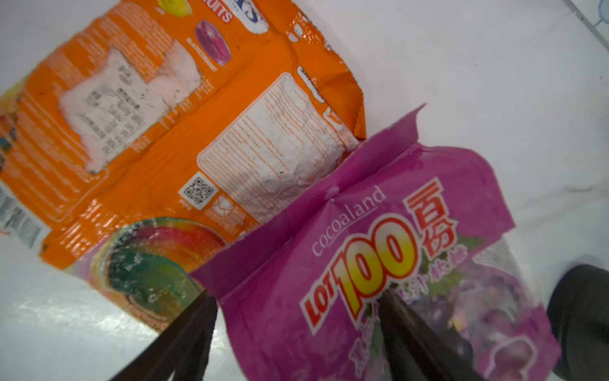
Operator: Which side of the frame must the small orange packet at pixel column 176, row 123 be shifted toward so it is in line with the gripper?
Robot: right
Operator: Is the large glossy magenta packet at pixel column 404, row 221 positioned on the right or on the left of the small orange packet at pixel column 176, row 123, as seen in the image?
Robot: right
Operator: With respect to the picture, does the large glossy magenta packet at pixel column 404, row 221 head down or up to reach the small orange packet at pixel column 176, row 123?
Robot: up
